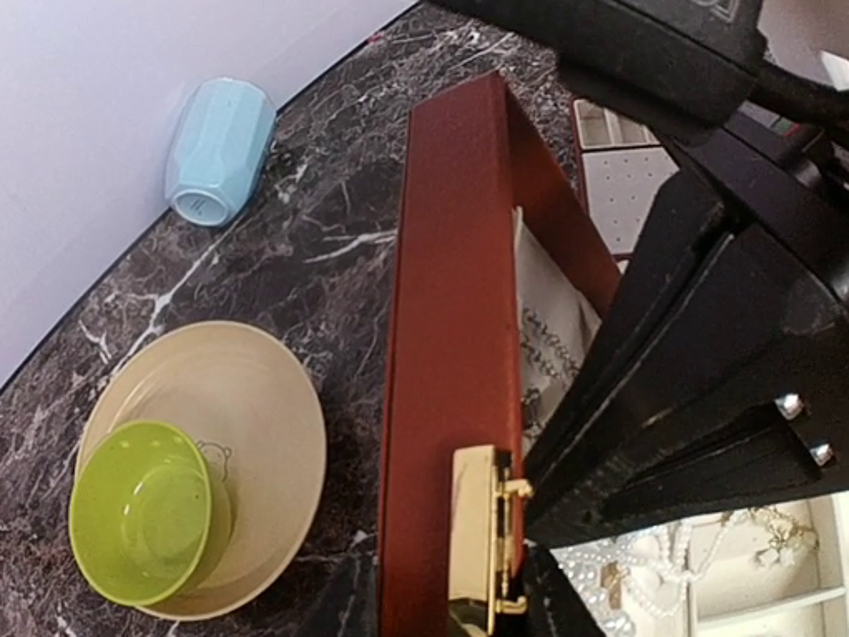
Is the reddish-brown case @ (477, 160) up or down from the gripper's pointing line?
up

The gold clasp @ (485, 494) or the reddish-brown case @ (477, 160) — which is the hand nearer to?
the gold clasp

